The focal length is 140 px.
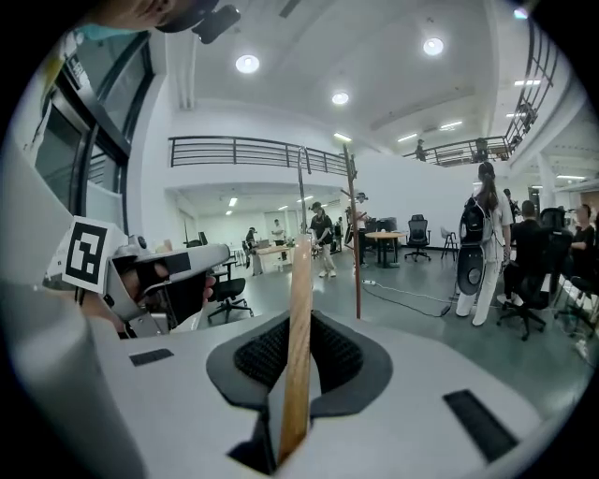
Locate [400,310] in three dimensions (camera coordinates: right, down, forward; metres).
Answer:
(1.281, 0.918, 1.565)

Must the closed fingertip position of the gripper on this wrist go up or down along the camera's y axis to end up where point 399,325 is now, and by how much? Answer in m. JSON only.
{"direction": "down", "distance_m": 0.918}

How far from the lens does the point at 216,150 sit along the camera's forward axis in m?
2.935

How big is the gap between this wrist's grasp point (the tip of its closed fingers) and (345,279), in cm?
304.4

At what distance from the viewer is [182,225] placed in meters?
4.534

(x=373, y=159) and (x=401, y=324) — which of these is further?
(x=373, y=159)

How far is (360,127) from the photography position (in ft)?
18.975

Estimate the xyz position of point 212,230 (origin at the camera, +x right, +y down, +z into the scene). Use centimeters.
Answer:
(-480.4, -56.6, 673.1)

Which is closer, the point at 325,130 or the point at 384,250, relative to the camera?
the point at 384,250

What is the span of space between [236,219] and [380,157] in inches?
294.33

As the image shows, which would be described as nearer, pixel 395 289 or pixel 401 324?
pixel 401 324

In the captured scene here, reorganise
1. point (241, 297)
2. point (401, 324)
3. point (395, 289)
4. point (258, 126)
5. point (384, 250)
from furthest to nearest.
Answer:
point (258, 126) → point (384, 250) → point (241, 297) → point (395, 289) → point (401, 324)

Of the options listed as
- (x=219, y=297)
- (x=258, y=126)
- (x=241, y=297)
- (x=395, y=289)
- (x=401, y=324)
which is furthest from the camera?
(x=258, y=126)

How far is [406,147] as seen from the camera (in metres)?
6.712

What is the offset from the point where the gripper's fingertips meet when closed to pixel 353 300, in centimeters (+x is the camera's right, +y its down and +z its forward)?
(77.8, 87.6, 194.3)

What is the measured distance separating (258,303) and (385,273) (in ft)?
8.595

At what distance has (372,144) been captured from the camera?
6697 millimetres

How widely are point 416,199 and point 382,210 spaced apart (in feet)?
4.219

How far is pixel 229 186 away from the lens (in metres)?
3.472

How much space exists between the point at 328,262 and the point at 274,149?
11.956 feet

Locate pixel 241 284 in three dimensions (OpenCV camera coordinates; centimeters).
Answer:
(-93.2, 64.8, 195.3)

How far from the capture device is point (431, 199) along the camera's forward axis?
3435 mm

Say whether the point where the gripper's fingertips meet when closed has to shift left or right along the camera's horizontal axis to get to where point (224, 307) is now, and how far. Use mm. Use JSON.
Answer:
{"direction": "left", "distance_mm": 1220}

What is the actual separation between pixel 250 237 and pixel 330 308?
3351 mm

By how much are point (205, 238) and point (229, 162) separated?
5019 millimetres

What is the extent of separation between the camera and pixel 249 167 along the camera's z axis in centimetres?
339.3

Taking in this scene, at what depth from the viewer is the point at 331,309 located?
6.304 feet
